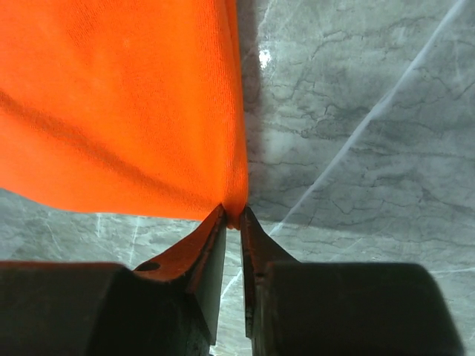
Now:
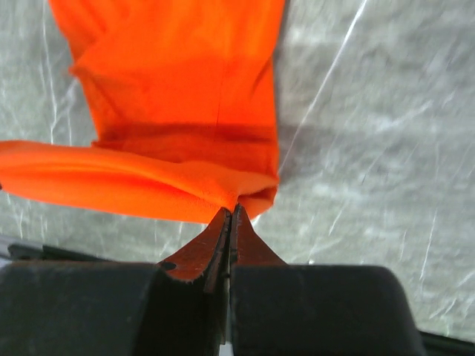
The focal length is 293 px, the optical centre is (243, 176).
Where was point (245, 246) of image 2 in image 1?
on the gripper
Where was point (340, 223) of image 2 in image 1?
hidden
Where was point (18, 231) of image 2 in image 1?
out of view
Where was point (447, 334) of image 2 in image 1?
out of view
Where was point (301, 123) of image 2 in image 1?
hidden
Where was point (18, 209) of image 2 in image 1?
out of view
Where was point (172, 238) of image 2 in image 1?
hidden
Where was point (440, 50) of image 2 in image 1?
out of view
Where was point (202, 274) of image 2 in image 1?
on the gripper
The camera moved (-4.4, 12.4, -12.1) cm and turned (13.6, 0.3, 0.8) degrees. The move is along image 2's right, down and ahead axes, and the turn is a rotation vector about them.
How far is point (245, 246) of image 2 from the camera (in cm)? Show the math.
Match in image 1: it moves with the camera, so can't triangulate
Depth by eye ≈ 9.2 cm
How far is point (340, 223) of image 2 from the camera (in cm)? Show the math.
Match in image 1: hidden, so can't triangulate
Depth by eye ≈ 30.8 cm
